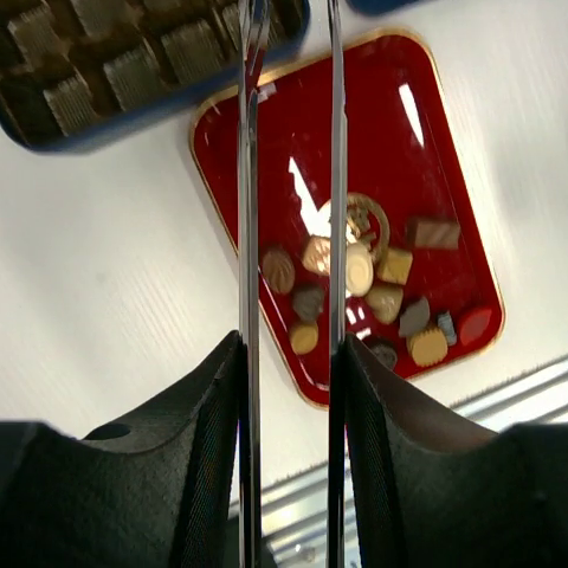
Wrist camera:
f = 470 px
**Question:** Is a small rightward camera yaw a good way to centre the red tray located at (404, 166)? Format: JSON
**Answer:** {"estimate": "yes"}

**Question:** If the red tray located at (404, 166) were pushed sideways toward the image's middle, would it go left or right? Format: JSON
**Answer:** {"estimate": "left"}

